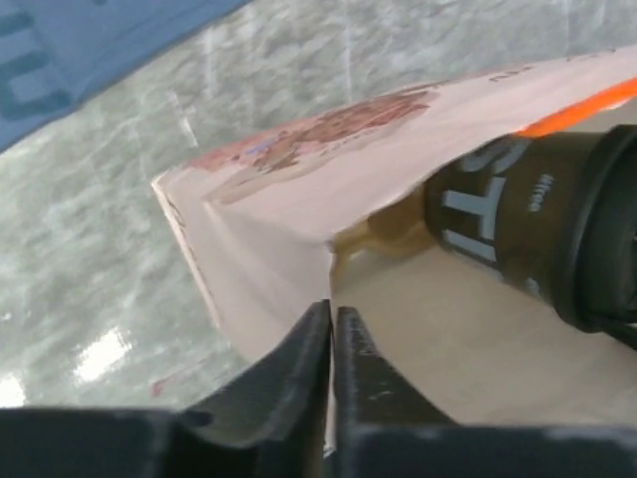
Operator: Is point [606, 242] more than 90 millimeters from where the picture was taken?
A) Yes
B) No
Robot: A) Yes
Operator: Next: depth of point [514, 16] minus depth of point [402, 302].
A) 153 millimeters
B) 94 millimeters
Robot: A) 153 millimeters
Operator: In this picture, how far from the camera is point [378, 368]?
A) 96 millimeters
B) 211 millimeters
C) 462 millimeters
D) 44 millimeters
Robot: A) 96 millimeters
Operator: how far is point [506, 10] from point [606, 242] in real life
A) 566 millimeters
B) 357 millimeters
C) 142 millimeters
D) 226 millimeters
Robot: B) 357 millimeters
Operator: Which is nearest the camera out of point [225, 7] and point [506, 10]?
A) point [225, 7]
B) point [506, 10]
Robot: A) point [225, 7]
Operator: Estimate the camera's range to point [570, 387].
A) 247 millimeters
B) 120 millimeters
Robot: A) 247 millimeters
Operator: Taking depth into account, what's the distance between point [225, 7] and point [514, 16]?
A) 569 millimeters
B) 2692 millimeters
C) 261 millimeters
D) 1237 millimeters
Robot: C) 261 millimeters
